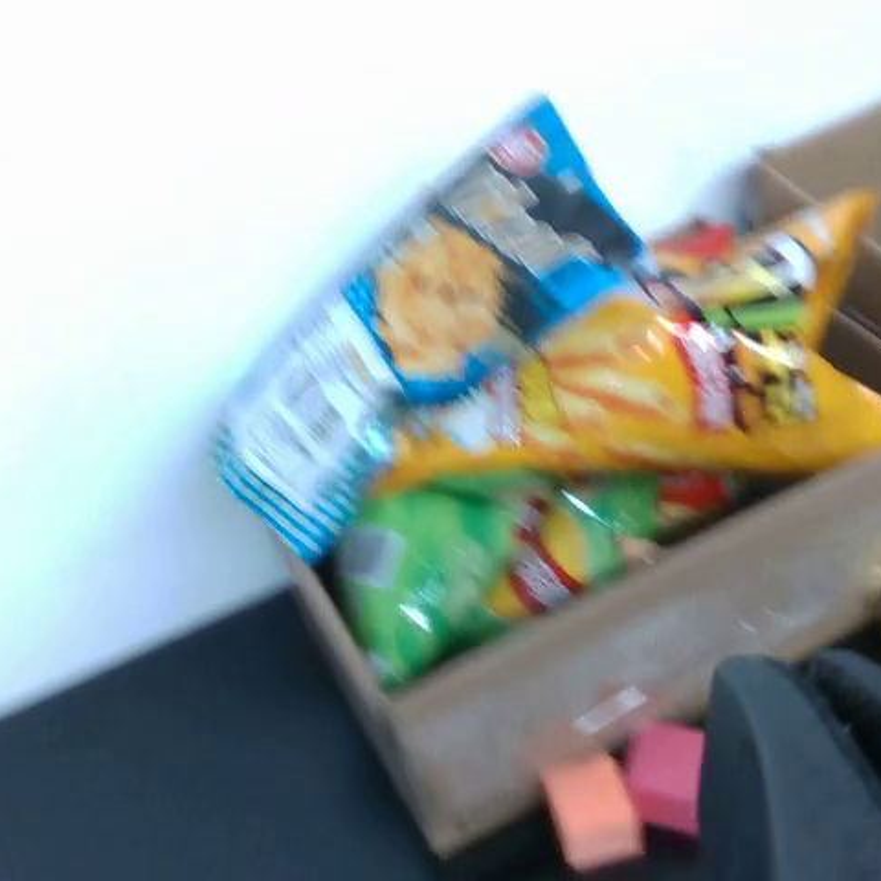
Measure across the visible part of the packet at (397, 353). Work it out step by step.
True size ≈ 22.5 cm
Edge pixels: (241, 497), (590, 177)
Size in the image = √((590 − 241)² + (497 − 177)²) = 473 px
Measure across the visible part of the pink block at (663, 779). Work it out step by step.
True size ≈ 5.0 cm
Edge pixels: (660, 826), (667, 723)
Size in the image = √((667 − 660)² + (826 − 723)²) = 103 px
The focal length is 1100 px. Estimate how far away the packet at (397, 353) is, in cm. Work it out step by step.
Depth = focal length × true size / size in the image = 1100 × 22.5 / 473 = 52.3 cm
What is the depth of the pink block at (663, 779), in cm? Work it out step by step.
Depth = focal length × true size / size in the image = 1100 × 5.0 / 103 = 53.4 cm
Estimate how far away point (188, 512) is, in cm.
66.4
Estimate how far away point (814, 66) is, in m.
0.635
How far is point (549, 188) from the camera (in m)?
0.480
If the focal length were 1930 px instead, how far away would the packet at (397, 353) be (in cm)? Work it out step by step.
Depth = focal length × true size / size in the image = 1930 × 22.5 / 473 = 91.8 cm
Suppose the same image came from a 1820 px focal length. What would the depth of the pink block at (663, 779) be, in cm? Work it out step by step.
Depth = focal length × true size / size in the image = 1820 × 5.0 / 103 = 88.3 cm
